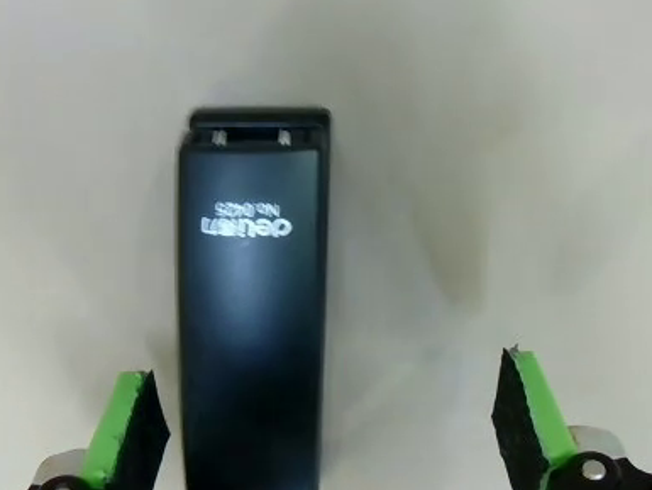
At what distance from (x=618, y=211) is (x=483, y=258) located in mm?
40

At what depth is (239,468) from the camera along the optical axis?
0.395 ft

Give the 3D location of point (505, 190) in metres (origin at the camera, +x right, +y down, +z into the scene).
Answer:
(0.045, -0.013, 0.151)

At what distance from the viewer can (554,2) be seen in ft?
0.430

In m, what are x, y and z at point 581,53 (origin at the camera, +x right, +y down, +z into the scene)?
(0.063, -0.045, 0.136)

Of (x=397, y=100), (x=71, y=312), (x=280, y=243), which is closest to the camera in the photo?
(x=280, y=243)

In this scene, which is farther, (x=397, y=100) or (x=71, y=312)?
(x=71, y=312)

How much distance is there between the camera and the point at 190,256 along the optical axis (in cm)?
11.2

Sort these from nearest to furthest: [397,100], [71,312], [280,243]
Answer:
[280,243], [397,100], [71,312]

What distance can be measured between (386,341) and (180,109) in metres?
0.083

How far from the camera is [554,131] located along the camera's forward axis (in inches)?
5.69

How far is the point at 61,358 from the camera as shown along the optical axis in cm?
16.8

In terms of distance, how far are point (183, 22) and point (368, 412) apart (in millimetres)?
120

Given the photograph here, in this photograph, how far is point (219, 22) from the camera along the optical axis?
0.431 feet

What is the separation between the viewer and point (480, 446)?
0.186 m

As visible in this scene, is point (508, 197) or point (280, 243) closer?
point (280, 243)

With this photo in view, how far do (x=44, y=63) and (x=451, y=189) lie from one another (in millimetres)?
104

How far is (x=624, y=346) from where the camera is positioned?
173mm

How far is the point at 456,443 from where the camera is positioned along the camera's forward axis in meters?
0.185

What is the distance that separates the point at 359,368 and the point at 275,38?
9.2cm

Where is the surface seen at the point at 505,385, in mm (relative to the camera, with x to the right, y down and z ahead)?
(41, 33, 136)

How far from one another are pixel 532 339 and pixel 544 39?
83mm
